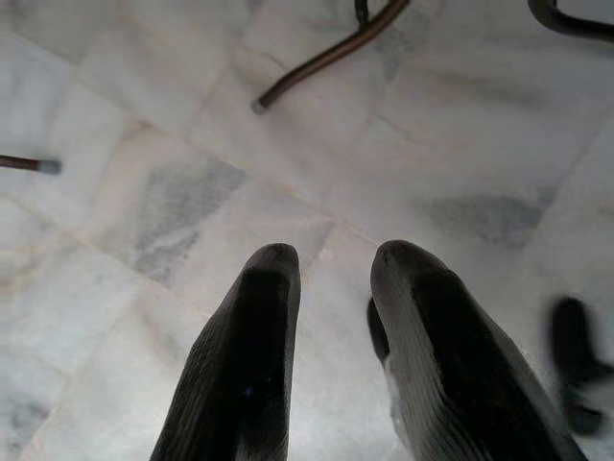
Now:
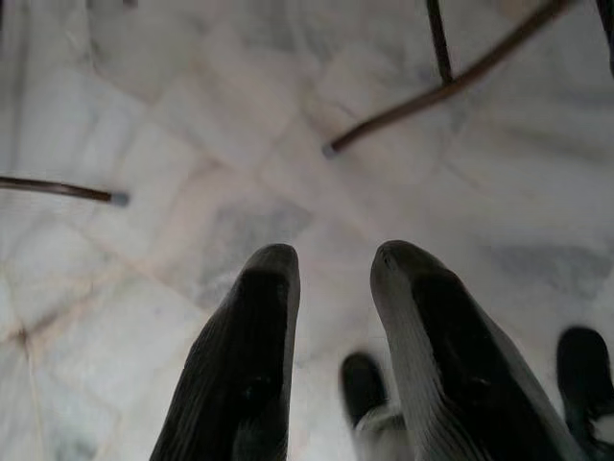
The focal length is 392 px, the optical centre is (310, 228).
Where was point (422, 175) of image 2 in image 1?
[354, 128]
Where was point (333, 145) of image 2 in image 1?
[262, 100]
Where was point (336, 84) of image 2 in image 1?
[268, 32]
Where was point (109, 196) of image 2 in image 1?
[39, 164]
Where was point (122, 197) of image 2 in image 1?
[53, 165]
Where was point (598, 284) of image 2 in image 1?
[526, 233]
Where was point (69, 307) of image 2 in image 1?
[11, 279]
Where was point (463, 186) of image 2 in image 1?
[396, 138]
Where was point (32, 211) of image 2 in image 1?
out of view
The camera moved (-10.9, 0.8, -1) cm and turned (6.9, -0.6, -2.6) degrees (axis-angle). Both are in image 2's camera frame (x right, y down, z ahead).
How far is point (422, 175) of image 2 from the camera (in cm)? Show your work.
In image 1: (354, 128)
Lens distortion: small
Without the rotation = (354, 128) rotated by (-6.9, 0.6, 2.6) degrees = (360, 179)
Disparity in x = 360 − 422 = -62 px
Pixels from centre = 360 − 310 = 50 px
Depth = (focal length × move right − pixels from centre × move ahead) ÷ disparity = (392 × (-10.9) − 50 × (-1)) ÷ (-62) = (-4272.8 − (-50)) ÷ (-62) = -4222.8 ÷ (-62) = 68.1 cm
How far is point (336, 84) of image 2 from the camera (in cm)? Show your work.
In image 1: (268, 32)
Lens distortion: small
Without the rotation = (268, 32) rotated by (-6.9, 0.6, 2.6) degrees = (282, 87)
Disparity in x = 282 − 336 = -54 px
Pixels from centre = 282 − 310 = -28 px
Depth = (focal length × move right − pixels from centre × move ahead) ÷ disparity = (392 × (-10.9) − (-28) × (-1)) ÷ (-54) = (-4272.8 − 28) ÷ (-54) = -4300.8 ÷ (-54) = 79.6 cm
